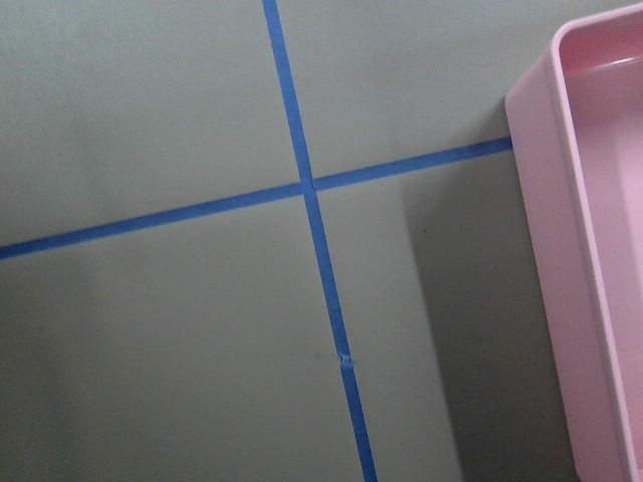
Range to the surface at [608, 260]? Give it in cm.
I'd estimate 34.2 cm.
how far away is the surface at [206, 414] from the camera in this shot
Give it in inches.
That's 14.5 in.
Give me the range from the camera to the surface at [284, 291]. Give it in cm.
Estimated at 35.9 cm.
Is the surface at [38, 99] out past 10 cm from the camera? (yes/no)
yes
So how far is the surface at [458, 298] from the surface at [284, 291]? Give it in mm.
It's about 132 mm.
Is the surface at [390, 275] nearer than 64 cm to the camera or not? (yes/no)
yes
